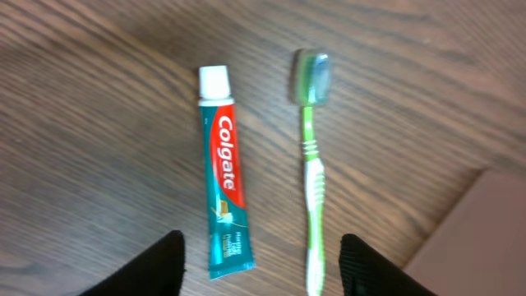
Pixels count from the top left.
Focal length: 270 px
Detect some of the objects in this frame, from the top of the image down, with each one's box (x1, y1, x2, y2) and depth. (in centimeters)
- green toothbrush: [294, 49, 330, 296]; 16.3 cm
- Colgate toothpaste tube: [199, 66, 256, 279]; 16.5 cm

